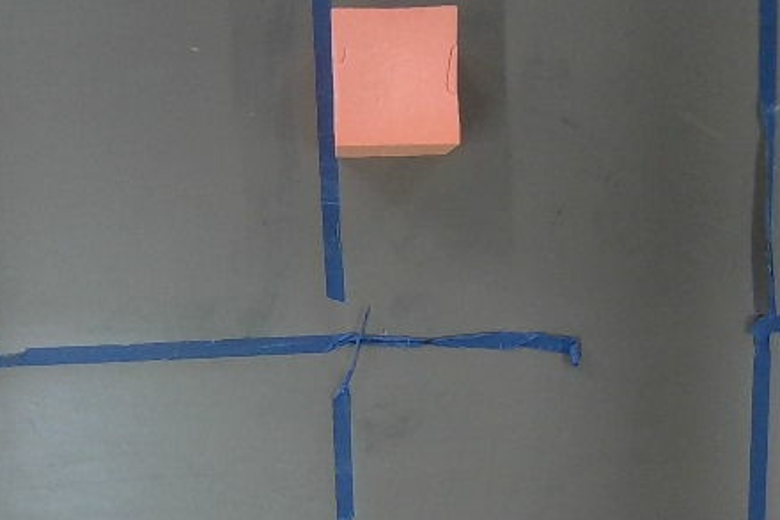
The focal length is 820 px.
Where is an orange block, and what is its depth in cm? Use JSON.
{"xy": [394, 55], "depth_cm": 39.0}
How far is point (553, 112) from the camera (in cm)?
44.7
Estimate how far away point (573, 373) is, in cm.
46.7
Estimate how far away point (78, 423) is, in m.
0.469
